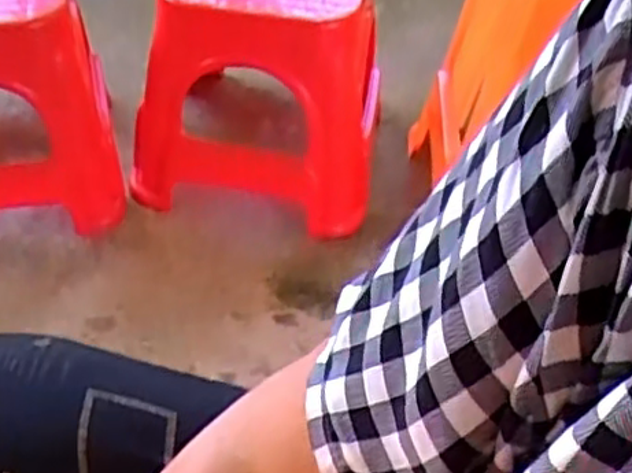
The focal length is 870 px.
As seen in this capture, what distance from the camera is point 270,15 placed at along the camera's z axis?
1.094 m

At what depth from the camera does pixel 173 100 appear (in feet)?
3.635

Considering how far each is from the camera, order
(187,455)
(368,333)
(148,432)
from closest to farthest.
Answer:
(368,333)
(187,455)
(148,432)

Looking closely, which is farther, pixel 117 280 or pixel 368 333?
pixel 117 280

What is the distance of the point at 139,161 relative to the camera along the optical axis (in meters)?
1.172

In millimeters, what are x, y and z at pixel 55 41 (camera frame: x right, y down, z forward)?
(-306, -229, 995)

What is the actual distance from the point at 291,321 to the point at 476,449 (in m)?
0.857

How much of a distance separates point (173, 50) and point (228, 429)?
77.3 cm

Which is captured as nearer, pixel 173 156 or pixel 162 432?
pixel 162 432

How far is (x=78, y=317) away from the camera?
1.048 meters

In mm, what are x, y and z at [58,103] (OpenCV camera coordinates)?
(-317, -164, 1045)

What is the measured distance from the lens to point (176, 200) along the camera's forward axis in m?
1.195

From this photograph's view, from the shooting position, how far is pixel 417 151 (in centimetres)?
140.0

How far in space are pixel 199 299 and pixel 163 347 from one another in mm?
87

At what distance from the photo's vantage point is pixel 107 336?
3.428 ft

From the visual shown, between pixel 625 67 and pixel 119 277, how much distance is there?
972mm

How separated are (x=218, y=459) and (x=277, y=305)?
78.1cm

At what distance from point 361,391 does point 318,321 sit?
82.0 centimetres

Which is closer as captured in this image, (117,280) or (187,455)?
(187,455)

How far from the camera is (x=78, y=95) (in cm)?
105.7

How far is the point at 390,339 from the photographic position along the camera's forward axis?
0.290m

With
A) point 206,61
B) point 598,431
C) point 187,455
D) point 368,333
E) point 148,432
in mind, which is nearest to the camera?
point 598,431

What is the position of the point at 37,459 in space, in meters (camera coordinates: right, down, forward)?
(-0.132, 0.106, 0.406)
